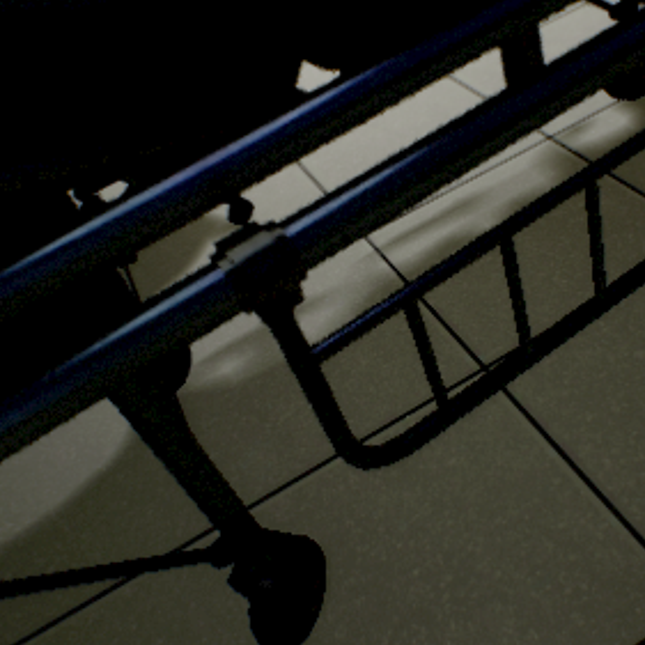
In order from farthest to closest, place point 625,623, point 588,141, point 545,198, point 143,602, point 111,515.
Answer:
1. point 588,141
2. point 111,515
3. point 143,602
4. point 625,623
5. point 545,198

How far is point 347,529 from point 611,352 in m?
0.52

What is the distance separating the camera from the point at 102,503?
4.34 ft

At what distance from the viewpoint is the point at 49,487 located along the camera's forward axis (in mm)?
1393

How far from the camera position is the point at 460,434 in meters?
1.17

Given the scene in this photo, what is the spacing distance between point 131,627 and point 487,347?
71 centimetres

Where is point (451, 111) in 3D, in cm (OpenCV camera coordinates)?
(34, -55, 189)

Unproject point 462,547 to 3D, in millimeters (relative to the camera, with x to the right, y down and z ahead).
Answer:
(203, 320, 1032)

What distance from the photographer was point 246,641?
3.44 feet

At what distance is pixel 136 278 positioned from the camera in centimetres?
179

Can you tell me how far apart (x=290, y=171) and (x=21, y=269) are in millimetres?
1479

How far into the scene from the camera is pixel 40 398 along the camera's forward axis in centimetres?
51

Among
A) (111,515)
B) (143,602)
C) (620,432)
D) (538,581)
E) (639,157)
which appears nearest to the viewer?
(538,581)

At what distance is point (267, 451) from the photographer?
1280mm

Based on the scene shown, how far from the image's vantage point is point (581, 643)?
0.89m

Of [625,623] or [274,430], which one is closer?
[625,623]

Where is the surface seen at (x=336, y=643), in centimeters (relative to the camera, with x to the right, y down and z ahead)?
(2, 43, 100)

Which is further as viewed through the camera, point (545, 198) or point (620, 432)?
point (620, 432)

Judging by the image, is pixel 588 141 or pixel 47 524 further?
pixel 588 141

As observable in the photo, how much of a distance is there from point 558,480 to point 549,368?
0.72 ft

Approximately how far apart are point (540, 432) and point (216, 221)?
1.04m

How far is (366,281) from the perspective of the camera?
151cm

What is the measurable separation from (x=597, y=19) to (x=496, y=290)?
1111mm
